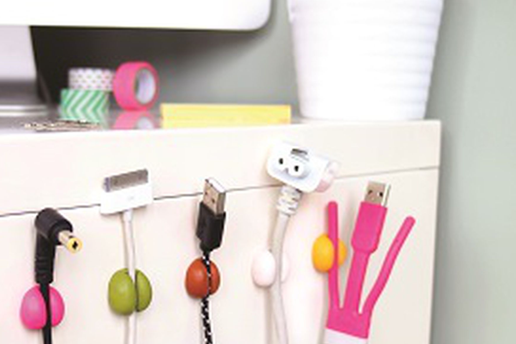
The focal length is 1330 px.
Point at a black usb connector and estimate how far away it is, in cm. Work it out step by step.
Pixel: (211, 216)
Edges: (207, 254), (214, 179)
Span in pixels = sqrt((214 - 207)^2 + (254 - 179)^2) = 75 px
Real span: about 4.6 cm
Depth = focal length * real span / span in pixels = 1330 * 4.6 / 75 = 81.6 cm
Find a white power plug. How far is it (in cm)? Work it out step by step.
Pixel: (301, 168)
Edges: (268, 158), (334, 179)
Span in pixels = sqrt((334 - 268)^2 + (179 - 158)^2) = 69 px
Real span: about 4.4 cm
Depth = focal length * real span / span in pixels = 1330 * 4.4 / 69 = 84.8 cm
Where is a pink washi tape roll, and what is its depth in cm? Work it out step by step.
Pixel: (135, 85)
Edges: (135, 109), (136, 61)
Span in pixels = sqrt((136 - 135)^2 + (109 - 61)^2) = 48 px
Real span: about 4.0 cm
Depth = focal length * real span / span in pixels = 1330 * 4.0 / 48 = 110.8 cm
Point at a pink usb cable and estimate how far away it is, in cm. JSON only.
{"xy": [362, 247], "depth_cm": 90.3}
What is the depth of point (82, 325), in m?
0.794
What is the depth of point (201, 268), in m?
0.832
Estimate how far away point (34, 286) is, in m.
0.766
